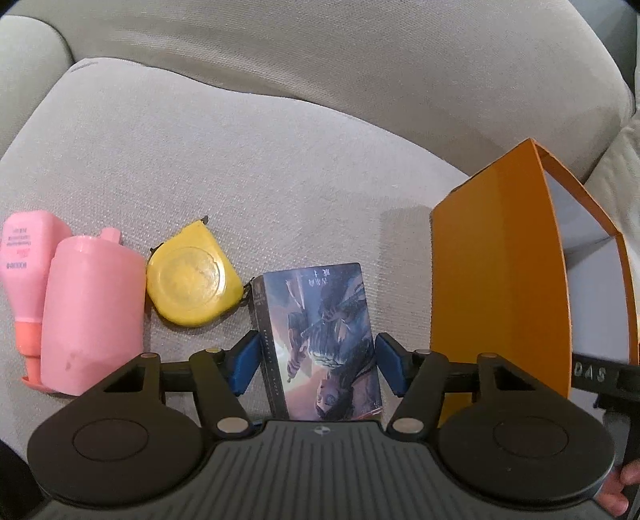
what is distance of the yellow tape measure at 193,276 to the camera
Tell me briefly. Answer: It's 0.142 metres away.
what is distance of the grey sofa cushion at 241,160 to the camera
Tell me briefly. Answer: It's 0.198 metres away.
what is distance of the orange box at 496,287 to the camera
Tell me briefly. Answer: It's 0.146 metres away.
what is distance of the point at 187,56 to the camera
Tell me briefly. Answer: It's 0.213 metres away.
what is distance of the point at 509,262 to the camera
Tell me briefly. Answer: It's 0.140 metres away.
what is distance of the point at 143,289 to the camera
Tell me briefly. Answer: It's 0.131 metres away.
Given the point at 390,201 and the point at 477,141, return the one farther from the camera. Tell me briefly. Answer: My answer is the point at 477,141.
Is the point at 217,130 more remote from the camera than the point at 151,303? Answer: yes
